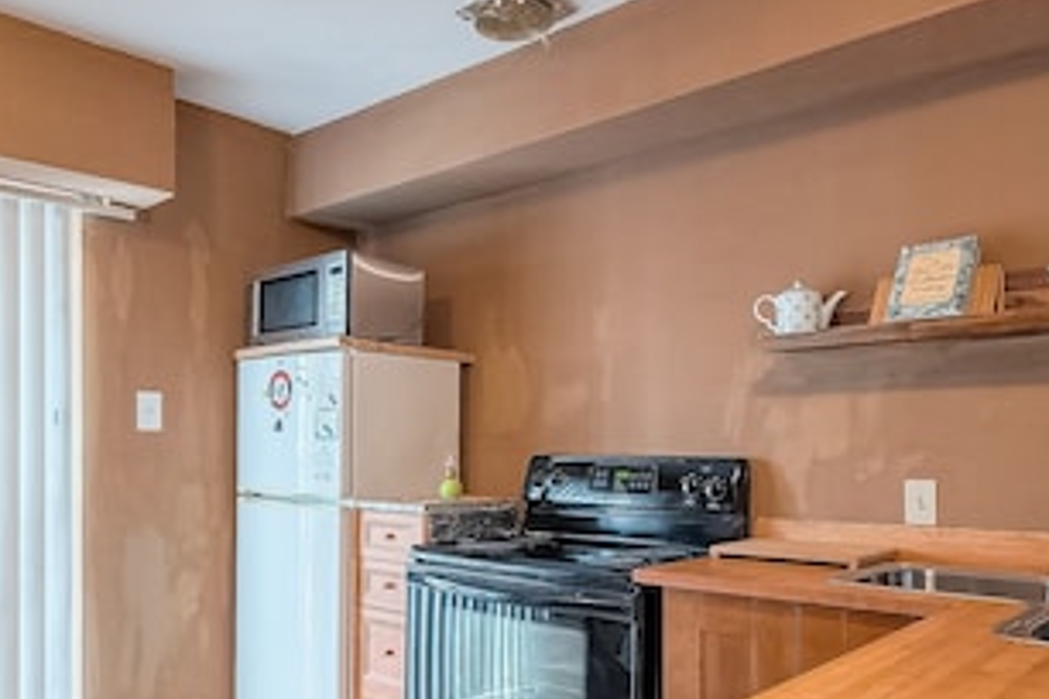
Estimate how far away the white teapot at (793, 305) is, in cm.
233.2
